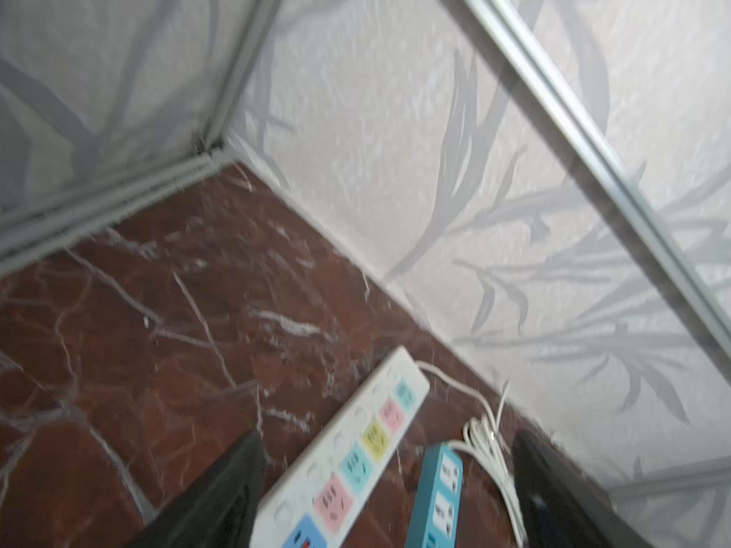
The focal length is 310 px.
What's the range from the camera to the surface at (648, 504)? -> 27.8 inches
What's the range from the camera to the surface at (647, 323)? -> 20.7 inches
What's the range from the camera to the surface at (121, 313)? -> 12.6 inches
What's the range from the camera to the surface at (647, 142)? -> 15.4 inches
